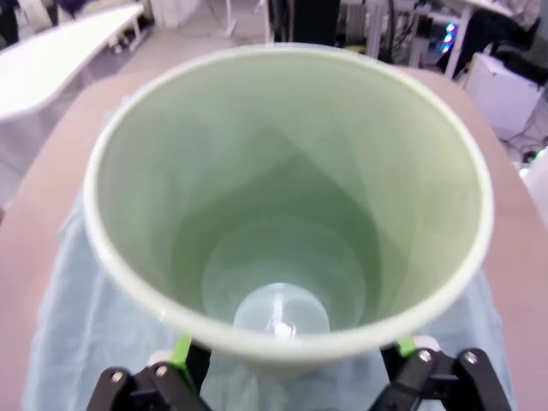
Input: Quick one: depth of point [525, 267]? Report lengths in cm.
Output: Approx. 22.3 centimeters.
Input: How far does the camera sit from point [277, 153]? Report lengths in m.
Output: Approx. 0.143 meters.
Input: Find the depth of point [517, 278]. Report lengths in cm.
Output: Approx. 21.7 centimeters.
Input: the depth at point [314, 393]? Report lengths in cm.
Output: Approx. 17.2 centimeters.
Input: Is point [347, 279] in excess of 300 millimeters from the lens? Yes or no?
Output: No.
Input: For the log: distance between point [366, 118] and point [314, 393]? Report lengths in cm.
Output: Approx. 15.9 centimeters.
